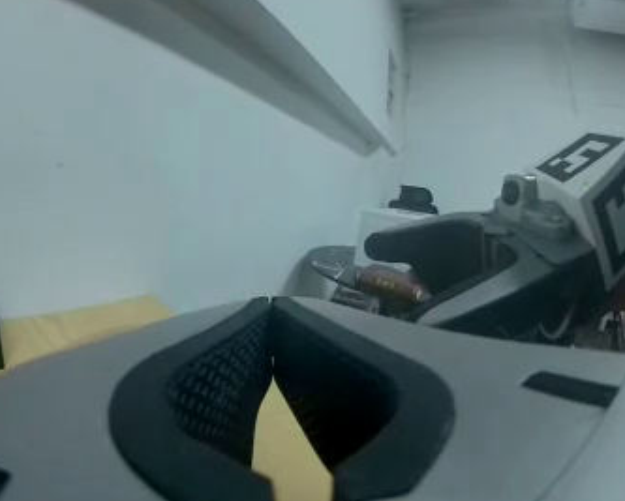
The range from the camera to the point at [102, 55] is 35 cm.
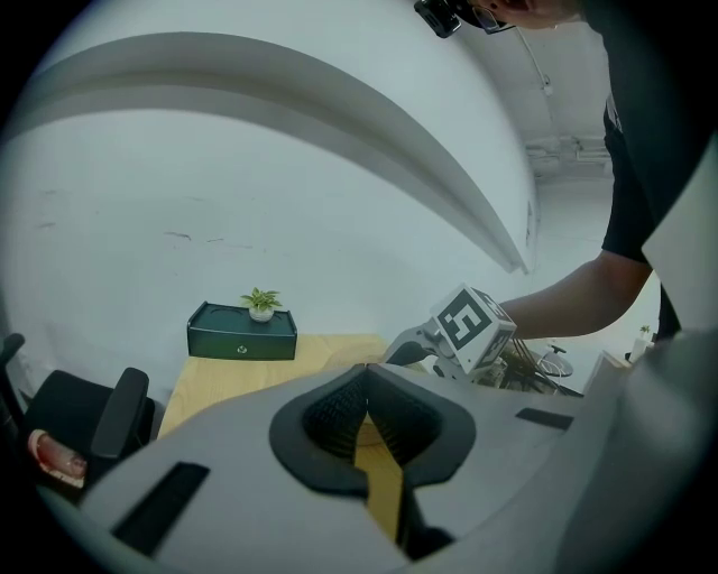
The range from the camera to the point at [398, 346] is 26 cm.
